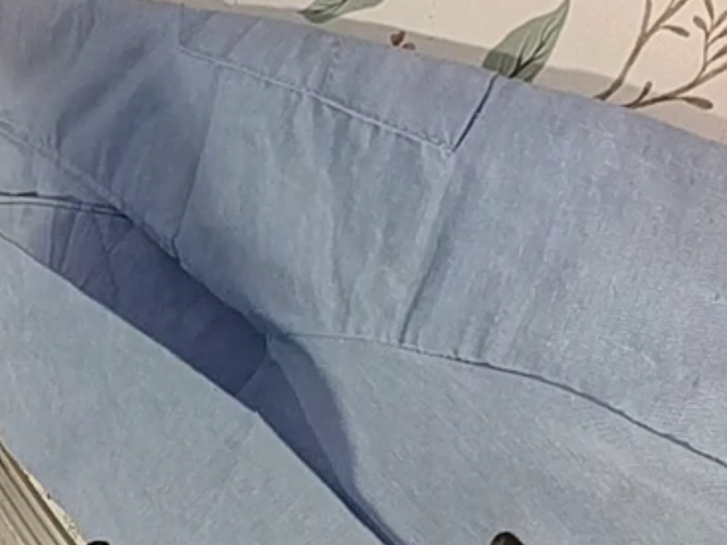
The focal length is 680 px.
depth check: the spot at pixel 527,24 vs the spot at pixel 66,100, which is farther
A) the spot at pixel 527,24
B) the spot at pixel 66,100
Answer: B)
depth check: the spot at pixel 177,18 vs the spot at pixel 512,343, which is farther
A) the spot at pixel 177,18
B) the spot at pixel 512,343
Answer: A)
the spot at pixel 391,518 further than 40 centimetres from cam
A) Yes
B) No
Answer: B)
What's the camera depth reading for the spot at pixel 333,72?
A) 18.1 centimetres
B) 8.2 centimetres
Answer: A)
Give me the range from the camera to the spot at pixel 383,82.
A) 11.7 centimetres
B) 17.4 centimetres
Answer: B)
